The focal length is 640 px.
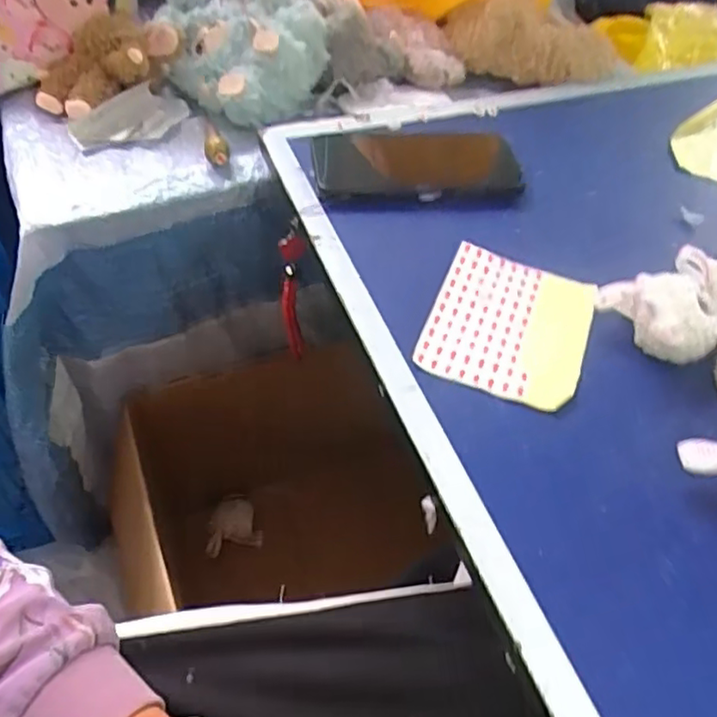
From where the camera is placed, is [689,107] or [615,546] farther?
[689,107]

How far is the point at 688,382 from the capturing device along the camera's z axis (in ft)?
1.326

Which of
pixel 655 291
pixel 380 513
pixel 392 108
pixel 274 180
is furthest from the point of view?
pixel 380 513

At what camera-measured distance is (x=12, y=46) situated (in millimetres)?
554

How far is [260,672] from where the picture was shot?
37.2cm

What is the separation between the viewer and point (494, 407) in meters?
0.384

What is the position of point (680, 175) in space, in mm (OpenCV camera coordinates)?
(278, -158, 552)

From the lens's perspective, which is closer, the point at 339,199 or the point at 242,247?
the point at 339,199

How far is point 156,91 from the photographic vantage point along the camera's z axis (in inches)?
24.00

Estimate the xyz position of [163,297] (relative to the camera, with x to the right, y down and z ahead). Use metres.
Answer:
(-0.179, -0.056, 0.587)

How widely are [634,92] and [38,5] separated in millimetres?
539

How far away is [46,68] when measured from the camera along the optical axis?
56.2 centimetres

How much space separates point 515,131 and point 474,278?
0.186m

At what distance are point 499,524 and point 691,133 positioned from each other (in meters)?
0.450

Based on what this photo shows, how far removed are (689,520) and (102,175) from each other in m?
0.490

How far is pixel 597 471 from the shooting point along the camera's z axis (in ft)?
1.141

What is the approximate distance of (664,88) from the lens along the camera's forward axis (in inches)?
24.21

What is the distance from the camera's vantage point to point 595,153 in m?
0.543

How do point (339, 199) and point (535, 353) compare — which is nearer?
point (535, 353)

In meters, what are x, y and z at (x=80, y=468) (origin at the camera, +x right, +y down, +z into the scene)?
(-0.287, 0.114, 0.661)

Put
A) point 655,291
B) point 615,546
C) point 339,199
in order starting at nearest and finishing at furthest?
1. point 615,546
2. point 655,291
3. point 339,199

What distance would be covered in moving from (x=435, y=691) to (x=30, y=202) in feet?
1.499

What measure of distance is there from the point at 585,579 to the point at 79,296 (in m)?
0.457
